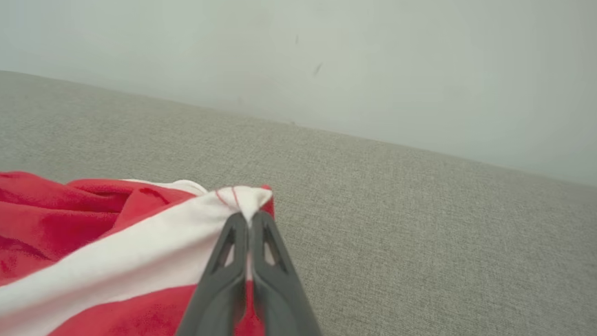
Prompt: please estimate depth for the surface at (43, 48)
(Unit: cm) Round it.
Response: 59 cm

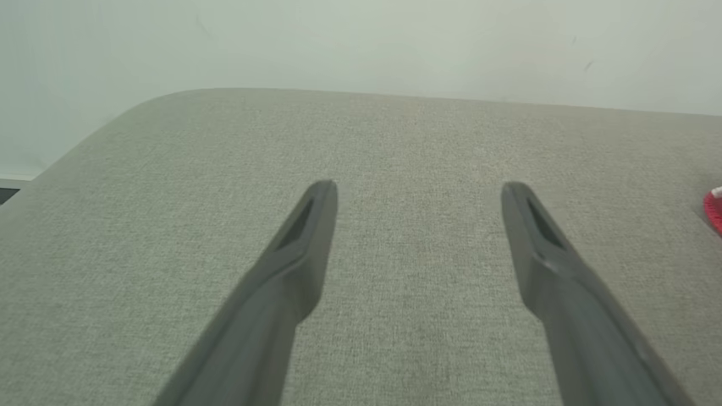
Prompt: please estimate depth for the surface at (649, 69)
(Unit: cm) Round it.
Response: 57 cm

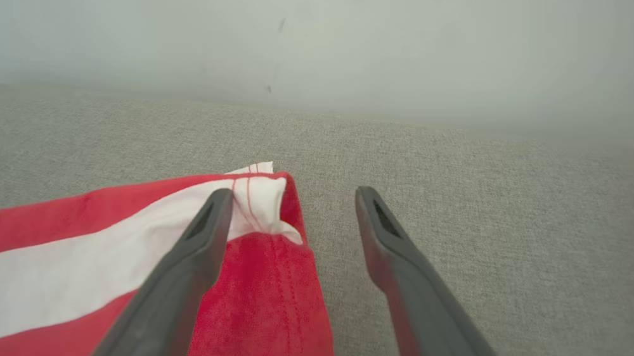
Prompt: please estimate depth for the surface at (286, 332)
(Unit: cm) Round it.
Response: 15 cm

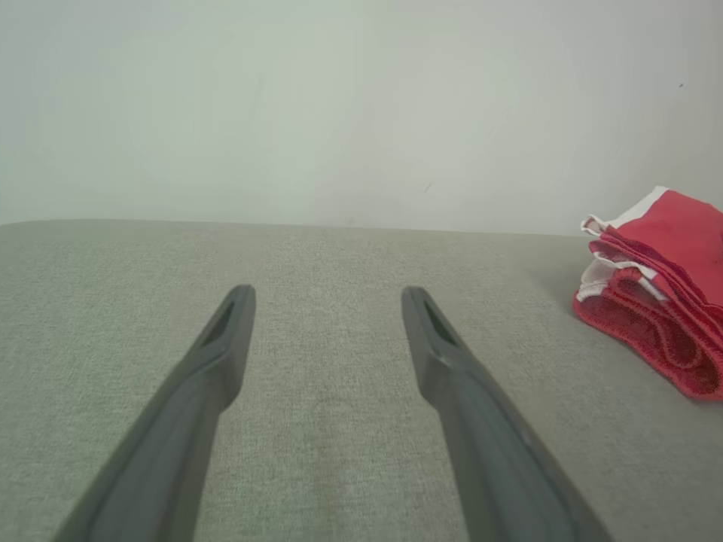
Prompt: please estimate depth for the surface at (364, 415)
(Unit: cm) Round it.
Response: 19 cm

